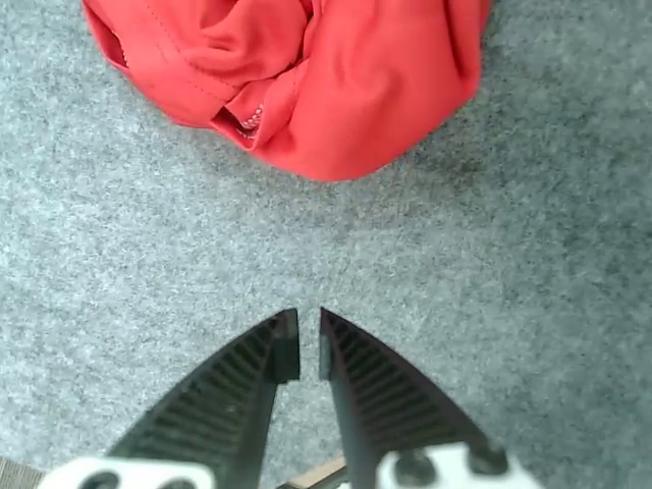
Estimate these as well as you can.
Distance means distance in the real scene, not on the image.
The distance separating the spot at pixel (358, 101) and the spot at pixel (217, 241) is roughly 0.102 m.
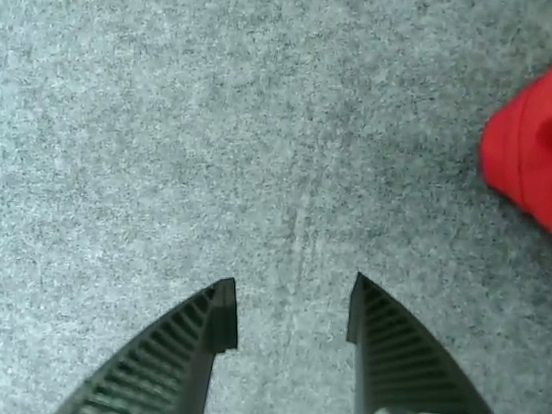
The distance separating the spot at pixel (529, 286) and the spot at pixel (362, 18) is roughly 0.157 m.
